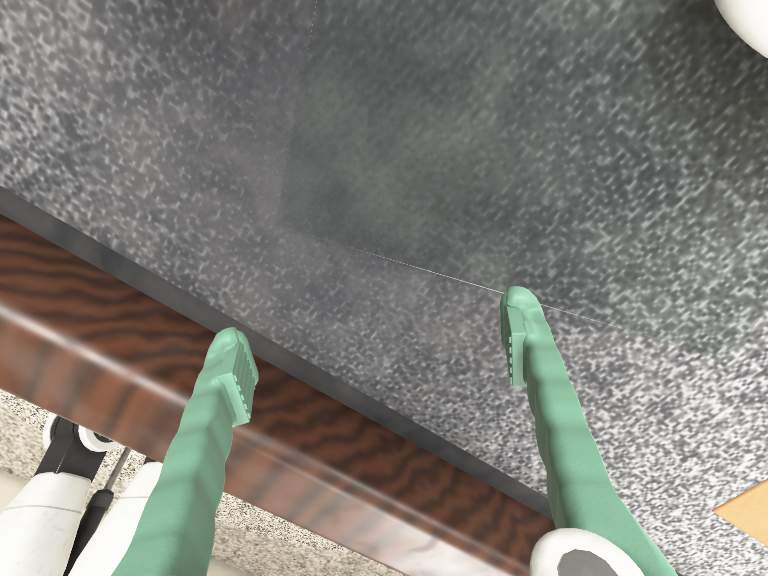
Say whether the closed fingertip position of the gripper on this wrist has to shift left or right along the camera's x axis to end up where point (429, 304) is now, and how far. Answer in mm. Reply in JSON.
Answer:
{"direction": "right", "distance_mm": 33}

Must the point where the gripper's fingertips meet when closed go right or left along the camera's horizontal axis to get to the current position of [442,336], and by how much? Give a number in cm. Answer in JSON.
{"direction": "right", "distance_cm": 4.3}

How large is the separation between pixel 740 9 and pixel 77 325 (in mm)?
329

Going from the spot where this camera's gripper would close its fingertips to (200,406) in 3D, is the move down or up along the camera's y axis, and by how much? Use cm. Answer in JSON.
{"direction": "down", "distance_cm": 1.8}

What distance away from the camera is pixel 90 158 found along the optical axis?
192 mm

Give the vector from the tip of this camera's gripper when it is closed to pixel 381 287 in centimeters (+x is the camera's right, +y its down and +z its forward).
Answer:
(0.3, -2.4, 4.0)

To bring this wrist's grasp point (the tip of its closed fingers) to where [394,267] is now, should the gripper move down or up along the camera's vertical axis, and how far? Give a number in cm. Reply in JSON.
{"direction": "up", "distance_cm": 3.6}

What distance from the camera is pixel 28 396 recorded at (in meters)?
0.19

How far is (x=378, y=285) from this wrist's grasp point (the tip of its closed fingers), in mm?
47

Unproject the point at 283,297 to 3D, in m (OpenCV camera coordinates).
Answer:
(-0.065, 0.006, 0.222)

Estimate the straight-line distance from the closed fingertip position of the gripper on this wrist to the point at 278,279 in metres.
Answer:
0.08

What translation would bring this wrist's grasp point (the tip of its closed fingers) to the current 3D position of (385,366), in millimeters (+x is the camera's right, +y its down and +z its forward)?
(5, 31, 65)

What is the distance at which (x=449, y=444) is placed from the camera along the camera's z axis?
0.27m

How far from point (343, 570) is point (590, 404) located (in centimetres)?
194.4

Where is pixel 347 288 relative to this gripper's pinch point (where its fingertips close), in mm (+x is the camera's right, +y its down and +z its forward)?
(-19, -24, 42)

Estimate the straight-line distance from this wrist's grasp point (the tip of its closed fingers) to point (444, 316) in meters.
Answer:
0.06

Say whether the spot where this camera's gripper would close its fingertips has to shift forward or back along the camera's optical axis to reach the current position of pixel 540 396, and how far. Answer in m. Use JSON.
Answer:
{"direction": "back", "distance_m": 0.073}

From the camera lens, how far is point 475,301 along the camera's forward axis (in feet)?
0.71

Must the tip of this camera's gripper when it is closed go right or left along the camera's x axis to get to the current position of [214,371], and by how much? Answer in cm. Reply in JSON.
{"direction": "left", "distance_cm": 6.5}

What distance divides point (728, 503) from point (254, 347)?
0.39 m
